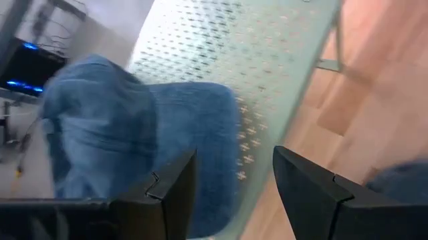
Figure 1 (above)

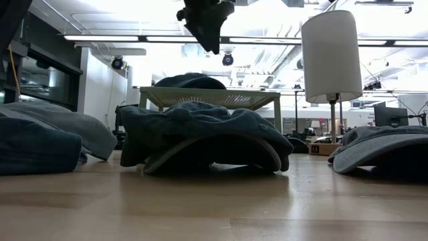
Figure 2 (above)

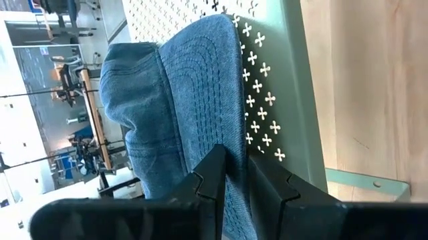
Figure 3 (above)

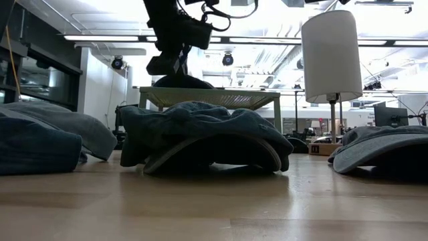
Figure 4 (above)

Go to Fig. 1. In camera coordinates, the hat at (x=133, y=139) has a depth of 193 mm.
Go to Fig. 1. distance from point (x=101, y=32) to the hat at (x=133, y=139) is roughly 2544 mm
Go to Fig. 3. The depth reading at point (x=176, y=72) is 142 mm.
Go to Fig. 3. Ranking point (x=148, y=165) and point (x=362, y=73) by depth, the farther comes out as point (x=362, y=73).
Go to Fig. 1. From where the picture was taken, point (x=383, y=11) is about 305 mm away.
